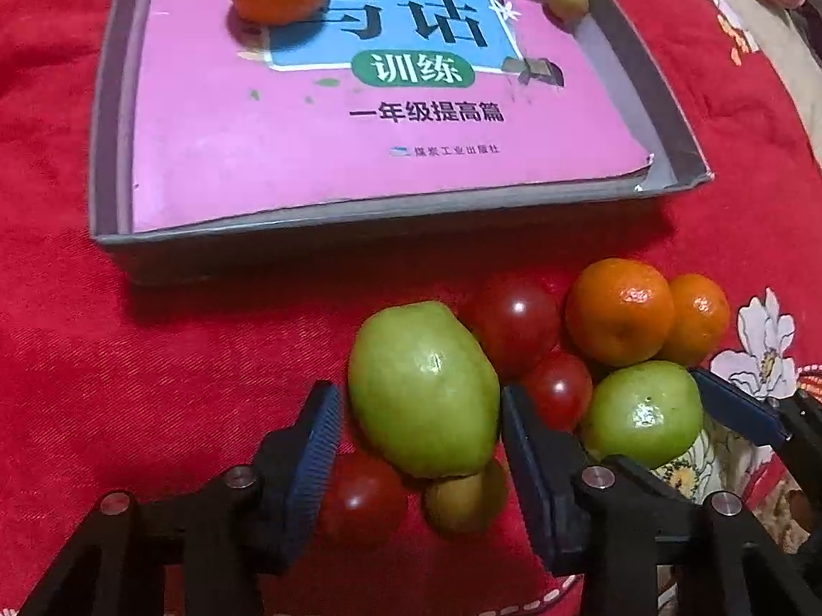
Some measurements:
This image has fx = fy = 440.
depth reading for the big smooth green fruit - 104 millimeters
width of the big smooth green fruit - 40 millimeters
